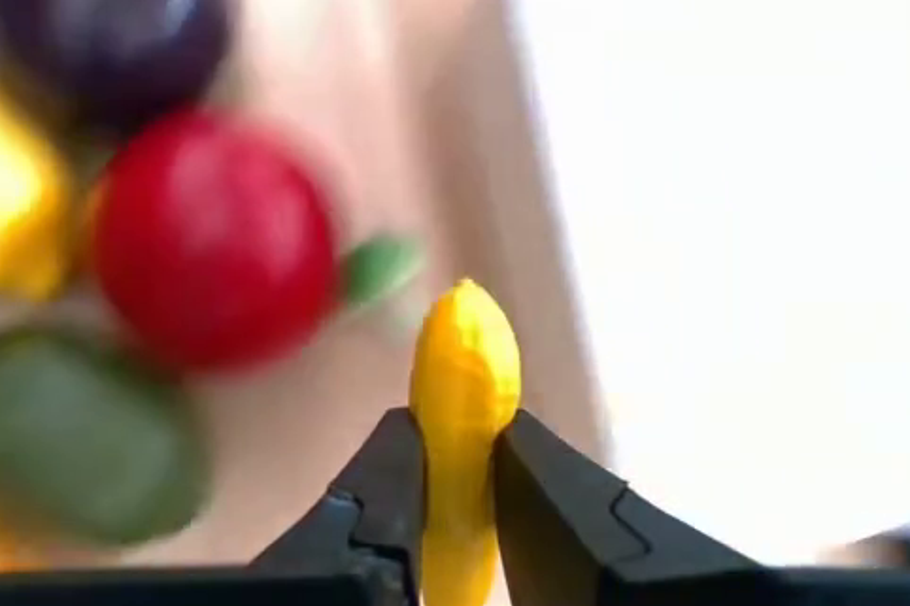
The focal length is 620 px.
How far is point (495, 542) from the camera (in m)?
0.11
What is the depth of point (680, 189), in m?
0.22
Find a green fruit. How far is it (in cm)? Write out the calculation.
Location: (72, 433)
Opposite edges: (40, 514), (118, 349)
Apparent span = √((118 - 40)² + (514 - 349)²) = 183 px
Physical span ≈ 4.5 cm
Depth = focal length × physical span / apparent span = 620 × 4.5 / 183 = 15.2 cm
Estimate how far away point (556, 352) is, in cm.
15.8
